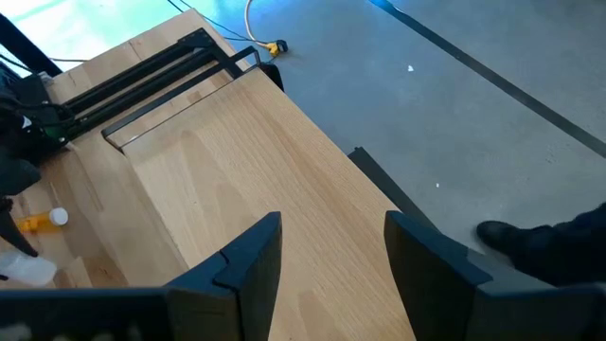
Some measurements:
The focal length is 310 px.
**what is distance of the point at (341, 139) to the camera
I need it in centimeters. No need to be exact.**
149 cm

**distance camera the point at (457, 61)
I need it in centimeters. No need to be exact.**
168 cm

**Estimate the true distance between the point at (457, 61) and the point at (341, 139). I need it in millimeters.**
828 mm

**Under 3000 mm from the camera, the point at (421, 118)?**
Yes

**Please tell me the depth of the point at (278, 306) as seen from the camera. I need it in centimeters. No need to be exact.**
27 cm

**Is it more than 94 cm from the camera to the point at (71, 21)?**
Yes

